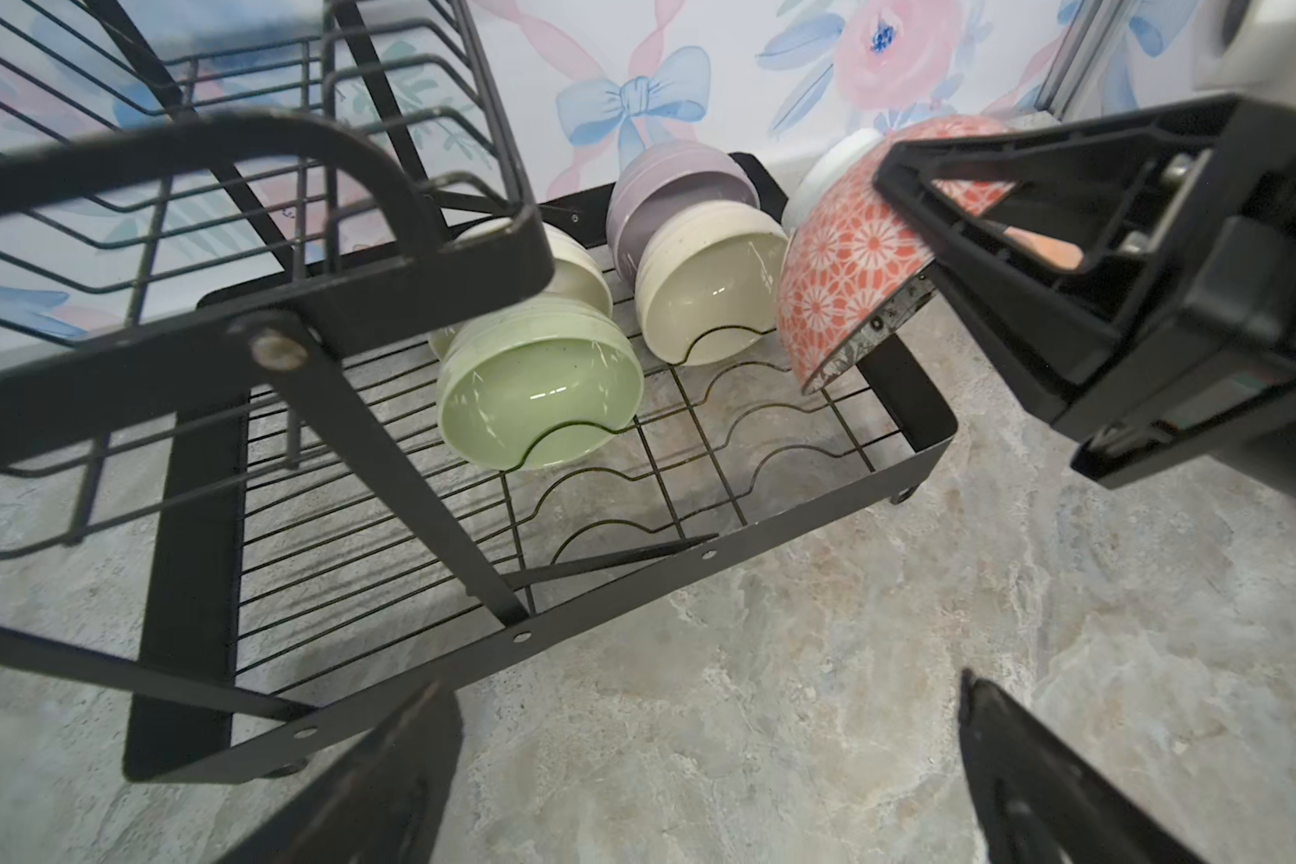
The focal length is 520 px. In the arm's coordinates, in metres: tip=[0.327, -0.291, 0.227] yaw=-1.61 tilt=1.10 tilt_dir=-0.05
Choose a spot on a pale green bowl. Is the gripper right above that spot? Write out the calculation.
Pale green bowl: at (502, 420)
Spot straight below the gripper: (708, 775)
Error right in the picture ≈ -0.129 m
Error up in the picture ≈ 0.172 m
Picture right, in the arm's axes = (cos(yaw), sin(yaw)) = (cos(-1.61), sin(-1.61)) = (-0.039, -0.999)
Picture up, in the arm's axes = (-sin(yaw), cos(yaw)) = (0.999, -0.039)
Move = error right * picture right + error up * picture up = -0.129 * (-0.039, -0.999) + 0.172 * (0.999, -0.039) = (0.177, 0.122) m
Goal = tip + move = (0.327, -0.291) + (0.177, 0.122) = (0.504, -0.169) m
Distance to move = sqrt(0.177^2 + 0.122^2) = 0.215 m
Lined up (within 0.02 m)? 0.215 >= 0.02, so no
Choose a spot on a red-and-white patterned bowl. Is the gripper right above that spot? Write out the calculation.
Red-and-white patterned bowl: at (856, 286)
Spot straight below the gripper: (708, 775)
Error right in the picture ≈ 0.045 m
Error up in the picture ≈ 0.105 m
Picture right, in the arm's axes = (cos(yaw), sin(yaw)) = (cos(-1.61), sin(-1.61)) = (-0.039, -0.999)
Picture up, in the arm's axes = (-sin(yaw), cos(yaw)) = (0.999, -0.039)
Move = error right * picture right + error up * picture up = 0.045 * (-0.039, -0.999) + 0.105 * (0.999, -0.039) = (0.103, -0.049) m
Goal = tip + move = (0.327, -0.291) + (0.103, -0.049) = (0.430, -0.340) m
Distance to move = sqrt(0.103^2 + (-0.049)^2) = 0.114 m
Lined up (within 0.02 m)? 0.114 >= 0.02, so no
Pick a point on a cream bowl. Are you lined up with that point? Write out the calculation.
Cream bowl: at (679, 303)
Spot straight below the gripper: (708, 775)
Error right in the picture ≈ -0.020 m
Error up in the picture ≈ 0.258 m
Picture right, in the arm's axes = (cos(yaw), sin(yaw)) = (cos(-1.61), sin(-1.61)) = (-0.039, -0.999)
Picture up, in the arm's axes = (-sin(yaw), cos(yaw)) = (0.999, -0.039)
Move = error right * picture right + error up * picture up = -0.020 * (-0.039, -0.999) + 0.258 * (0.999, -0.039) = (0.259, 0.010) m
Goal = tip + move = (0.327, -0.291) + (0.259, 0.010) = (0.586, -0.281) m
Distance to move = sqrt(0.259^2 + 0.010^2) = 0.259 m
Lined up (within 0.02 m)? 0.259 >= 0.02, so no
